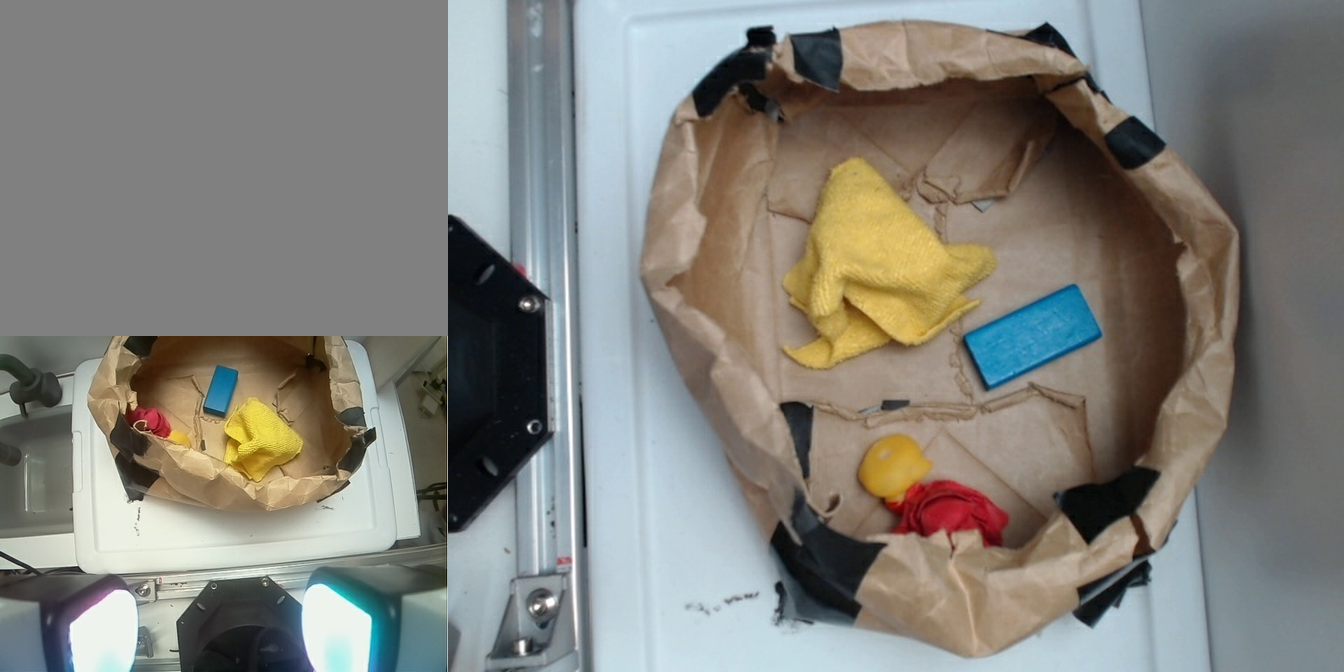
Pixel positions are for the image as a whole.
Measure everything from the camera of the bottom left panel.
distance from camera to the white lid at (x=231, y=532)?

Around 0.301 m.

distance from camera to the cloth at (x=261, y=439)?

Around 0.242 m.

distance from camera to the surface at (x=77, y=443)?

Around 0.314 m.

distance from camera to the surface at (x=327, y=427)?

Around 0.284 m.

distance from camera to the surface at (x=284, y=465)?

Around 0.294 m.

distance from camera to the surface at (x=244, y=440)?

Around 0.255 m.

